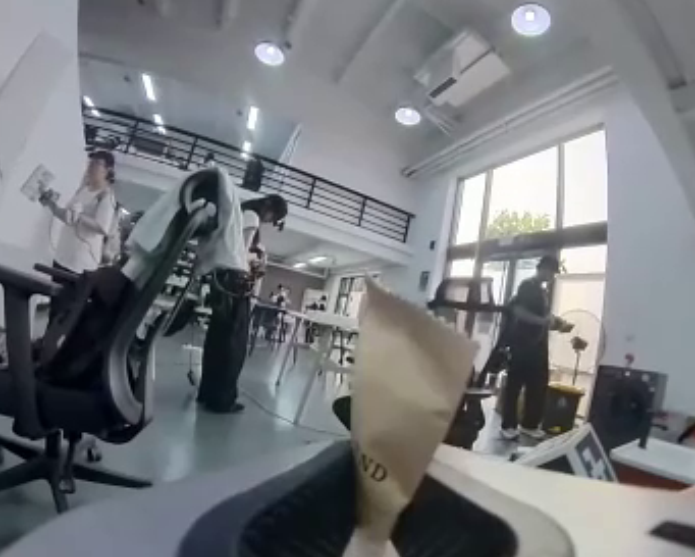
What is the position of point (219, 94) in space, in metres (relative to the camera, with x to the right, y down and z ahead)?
(-2.603, -3.695, 5.449)

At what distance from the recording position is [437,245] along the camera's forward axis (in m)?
5.719

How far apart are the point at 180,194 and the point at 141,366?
1.652ft

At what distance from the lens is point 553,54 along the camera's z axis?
3.543m

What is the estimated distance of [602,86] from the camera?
312.4 cm

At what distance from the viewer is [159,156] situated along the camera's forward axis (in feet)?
16.620

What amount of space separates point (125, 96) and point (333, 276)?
6.322 metres

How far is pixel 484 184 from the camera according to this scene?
5.333m

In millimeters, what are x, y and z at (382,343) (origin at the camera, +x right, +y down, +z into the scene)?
(10, 19, 86)

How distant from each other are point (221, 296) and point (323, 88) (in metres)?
5.688

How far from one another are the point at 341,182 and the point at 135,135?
411.8cm

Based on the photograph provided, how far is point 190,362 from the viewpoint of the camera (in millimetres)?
2922

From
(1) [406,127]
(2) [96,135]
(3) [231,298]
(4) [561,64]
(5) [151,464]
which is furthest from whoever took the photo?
(1) [406,127]

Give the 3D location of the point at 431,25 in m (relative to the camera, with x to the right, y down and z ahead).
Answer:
(1.336, -4.197, 4.143)

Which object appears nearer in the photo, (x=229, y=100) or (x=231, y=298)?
(x=231, y=298)

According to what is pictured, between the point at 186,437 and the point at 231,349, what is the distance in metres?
0.616

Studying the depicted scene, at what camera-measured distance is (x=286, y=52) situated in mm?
5100

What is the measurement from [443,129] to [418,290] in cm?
321.3

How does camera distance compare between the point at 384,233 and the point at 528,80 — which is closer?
the point at 528,80

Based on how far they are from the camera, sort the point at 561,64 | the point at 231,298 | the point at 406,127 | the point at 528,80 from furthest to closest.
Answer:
1. the point at 406,127
2. the point at 528,80
3. the point at 561,64
4. the point at 231,298

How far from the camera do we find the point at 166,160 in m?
5.071

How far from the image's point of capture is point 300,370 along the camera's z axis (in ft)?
12.589
